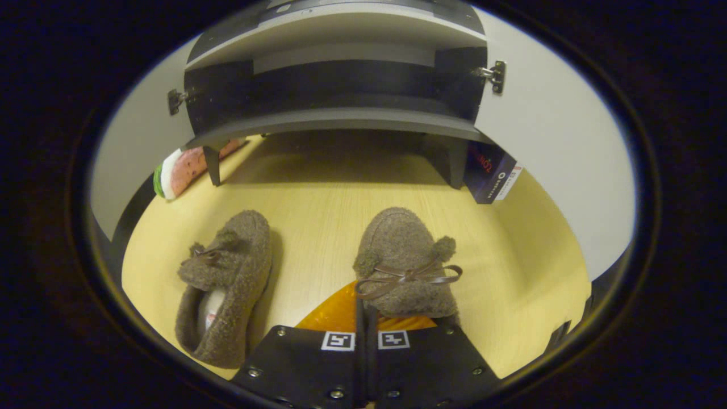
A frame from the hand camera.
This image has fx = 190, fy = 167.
What's the depth of the dark box at (492, 170) in this frame? A rough figure will do.

0.22 m

I'm checking: point (334, 181) further than 0.14 m from the camera?

yes

Depth of point (235, 136) from the viewer? A rough figure will do.

0.20 m

